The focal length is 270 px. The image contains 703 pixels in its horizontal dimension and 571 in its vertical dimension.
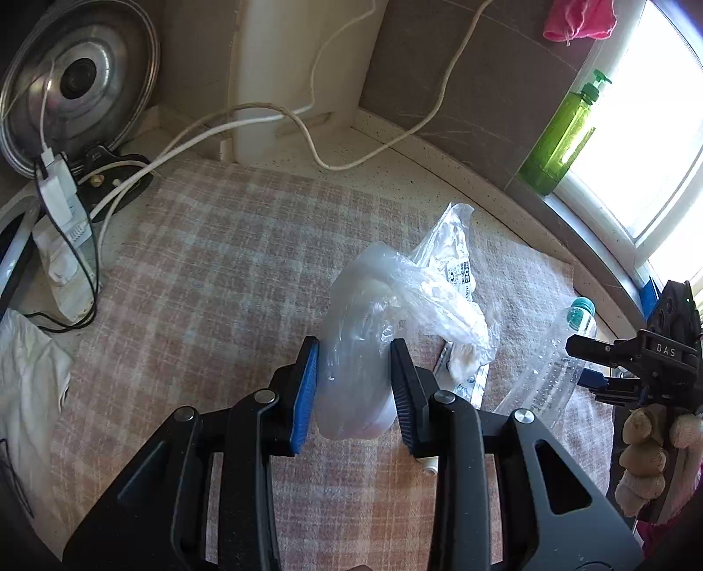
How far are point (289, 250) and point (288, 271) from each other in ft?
0.082

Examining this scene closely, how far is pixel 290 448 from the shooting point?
0.201ft

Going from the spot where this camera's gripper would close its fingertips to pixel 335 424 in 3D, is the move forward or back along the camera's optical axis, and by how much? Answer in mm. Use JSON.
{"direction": "back", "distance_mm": 21}

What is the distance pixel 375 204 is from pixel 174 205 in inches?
9.74

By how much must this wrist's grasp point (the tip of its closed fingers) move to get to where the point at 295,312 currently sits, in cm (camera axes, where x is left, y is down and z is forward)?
(4.9, -0.6, 9.9)

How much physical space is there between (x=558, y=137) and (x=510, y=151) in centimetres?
11.4

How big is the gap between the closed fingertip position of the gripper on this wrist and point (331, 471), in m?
0.111

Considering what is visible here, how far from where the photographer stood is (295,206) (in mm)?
301

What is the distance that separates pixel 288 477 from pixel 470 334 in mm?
156

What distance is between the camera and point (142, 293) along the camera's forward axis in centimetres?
19.1

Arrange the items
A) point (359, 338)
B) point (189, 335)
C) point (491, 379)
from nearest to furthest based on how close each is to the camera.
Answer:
point (359, 338), point (189, 335), point (491, 379)

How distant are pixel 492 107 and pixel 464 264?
1.180ft

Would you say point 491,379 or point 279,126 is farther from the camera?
point 279,126

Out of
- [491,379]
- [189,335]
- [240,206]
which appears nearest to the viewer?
[189,335]

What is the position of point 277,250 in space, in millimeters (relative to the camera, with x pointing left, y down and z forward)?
(75, -28, 260)

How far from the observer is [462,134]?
397mm

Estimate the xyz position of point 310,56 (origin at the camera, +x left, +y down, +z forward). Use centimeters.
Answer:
(5.7, -30.1, 27.3)

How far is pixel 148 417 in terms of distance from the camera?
13.9cm

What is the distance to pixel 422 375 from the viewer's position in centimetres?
8.8

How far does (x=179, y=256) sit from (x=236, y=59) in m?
0.228

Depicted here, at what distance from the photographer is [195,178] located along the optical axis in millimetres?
279

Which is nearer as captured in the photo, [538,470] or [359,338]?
[538,470]

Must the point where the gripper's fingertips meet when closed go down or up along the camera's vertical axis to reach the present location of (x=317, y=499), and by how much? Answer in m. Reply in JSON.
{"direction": "down", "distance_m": 0.123}

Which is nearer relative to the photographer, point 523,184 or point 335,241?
point 335,241

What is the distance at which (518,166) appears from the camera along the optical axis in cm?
37.5

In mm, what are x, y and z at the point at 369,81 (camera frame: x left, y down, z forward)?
(-31, -369, 411)

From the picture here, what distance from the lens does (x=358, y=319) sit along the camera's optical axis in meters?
0.117
